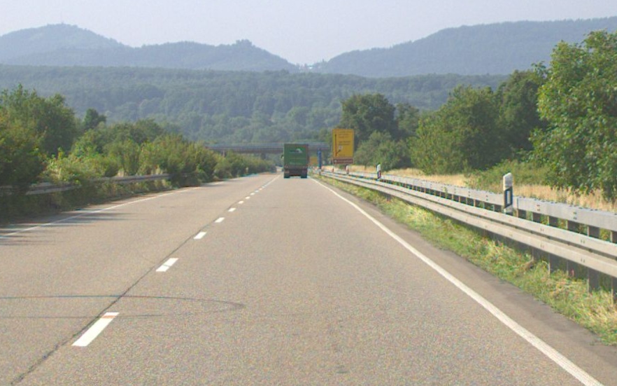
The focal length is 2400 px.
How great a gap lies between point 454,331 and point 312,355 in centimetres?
269

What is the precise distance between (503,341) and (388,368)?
2.68 metres

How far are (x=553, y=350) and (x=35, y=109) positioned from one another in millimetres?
45676

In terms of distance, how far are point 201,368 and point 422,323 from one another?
491 cm

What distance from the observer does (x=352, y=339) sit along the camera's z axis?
1968 centimetres

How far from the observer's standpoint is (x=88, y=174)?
75968mm

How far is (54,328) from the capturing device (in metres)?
20.6

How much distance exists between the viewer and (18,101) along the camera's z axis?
5718 cm

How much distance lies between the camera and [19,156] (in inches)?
2175

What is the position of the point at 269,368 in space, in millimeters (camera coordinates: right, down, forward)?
(-277, 1237, 17008)

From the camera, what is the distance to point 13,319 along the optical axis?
71.1ft

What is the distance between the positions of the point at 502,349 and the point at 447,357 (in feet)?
2.62

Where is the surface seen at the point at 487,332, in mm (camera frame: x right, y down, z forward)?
(1536, 1185, 20546)

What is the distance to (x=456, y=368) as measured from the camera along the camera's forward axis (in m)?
17.1

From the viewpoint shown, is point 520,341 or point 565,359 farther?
point 520,341

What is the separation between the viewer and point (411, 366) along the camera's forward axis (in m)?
17.3

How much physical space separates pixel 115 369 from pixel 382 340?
309cm

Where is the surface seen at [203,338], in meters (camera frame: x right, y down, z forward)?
(-0.87, 1.19, 19.76)

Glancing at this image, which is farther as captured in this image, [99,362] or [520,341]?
[520,341]

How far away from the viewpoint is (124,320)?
852 inches
